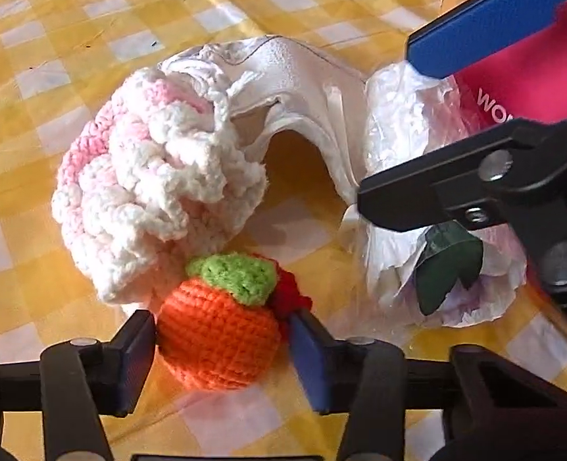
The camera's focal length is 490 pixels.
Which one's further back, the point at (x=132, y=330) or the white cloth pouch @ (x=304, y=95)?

the white cloth pouch @ (x=304, y=95)

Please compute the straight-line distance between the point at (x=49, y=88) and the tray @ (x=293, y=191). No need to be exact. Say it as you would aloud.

not in view

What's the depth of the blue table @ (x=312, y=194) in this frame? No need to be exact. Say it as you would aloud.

not in this picture

